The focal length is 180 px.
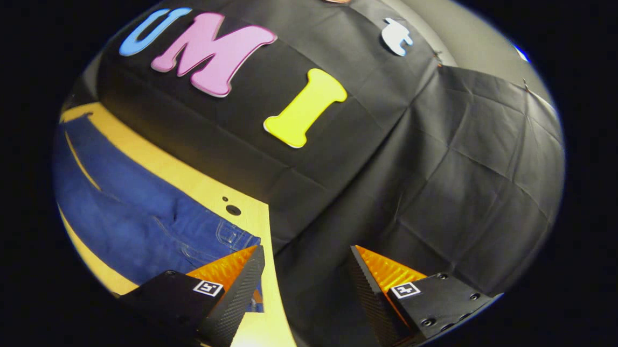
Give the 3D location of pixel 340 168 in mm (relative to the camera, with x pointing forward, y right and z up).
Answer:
(681, 127, 24)

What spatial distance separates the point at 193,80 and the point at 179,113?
0.125m

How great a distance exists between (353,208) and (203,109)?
692 mm

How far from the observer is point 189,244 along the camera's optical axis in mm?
274

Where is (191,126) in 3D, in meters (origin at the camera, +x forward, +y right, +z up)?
(0.429, -0.366, 0.167)

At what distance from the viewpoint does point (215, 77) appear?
369 millimetres

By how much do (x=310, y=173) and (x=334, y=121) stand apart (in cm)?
23.8

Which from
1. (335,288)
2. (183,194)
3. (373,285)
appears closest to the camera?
(373,285)

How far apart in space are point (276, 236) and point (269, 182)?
0.357 metres

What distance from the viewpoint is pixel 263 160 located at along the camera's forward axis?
0.567 m

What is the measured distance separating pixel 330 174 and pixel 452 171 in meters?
0.492

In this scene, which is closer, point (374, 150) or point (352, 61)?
point (352, 61)

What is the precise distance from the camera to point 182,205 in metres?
0.363

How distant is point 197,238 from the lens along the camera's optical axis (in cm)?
30.9

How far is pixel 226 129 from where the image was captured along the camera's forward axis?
0.471 metres

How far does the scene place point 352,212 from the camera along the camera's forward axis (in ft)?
2.269

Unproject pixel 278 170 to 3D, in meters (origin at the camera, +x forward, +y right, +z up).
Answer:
(0.606, -0.109, 0.013)

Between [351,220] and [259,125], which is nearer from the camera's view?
[259,125]

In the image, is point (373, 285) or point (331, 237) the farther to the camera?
point (331, 237)

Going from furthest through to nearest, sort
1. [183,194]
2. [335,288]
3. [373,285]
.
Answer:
[335,288]
[183,194]
[373,285]

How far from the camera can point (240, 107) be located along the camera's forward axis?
44.8 cm

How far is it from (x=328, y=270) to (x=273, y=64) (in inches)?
35.10

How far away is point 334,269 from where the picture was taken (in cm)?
62.0
